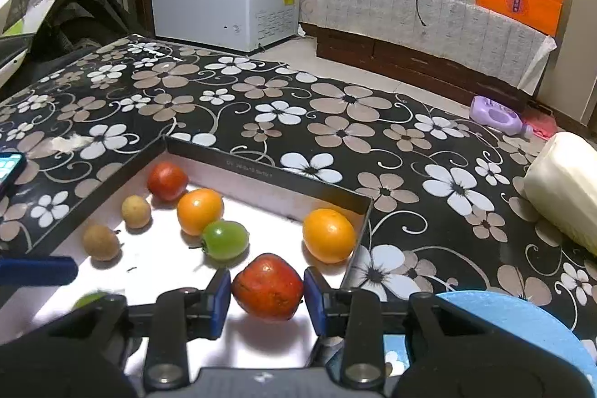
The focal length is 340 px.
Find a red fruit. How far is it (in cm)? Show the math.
Position in the image: (268, 288)
Opposite edges: (247, 265), (293, 316)
Apparent size = √((293 - 247)² + (316 - 265)²) = 69 px
Physical size ≈ 2.9 cm
Distance = focal length × physical size / apparent size = 340 × 2.9 / 69 = 14.3 cm
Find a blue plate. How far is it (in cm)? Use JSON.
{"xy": [533, 332], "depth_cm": 14.5}
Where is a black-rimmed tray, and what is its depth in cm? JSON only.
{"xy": [273, 178], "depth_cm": 24.0}
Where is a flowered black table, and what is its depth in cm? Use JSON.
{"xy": [351, 105], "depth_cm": 40.1}
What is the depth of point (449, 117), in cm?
38.9
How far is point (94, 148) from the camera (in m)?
0.332
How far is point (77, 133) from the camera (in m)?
0.355
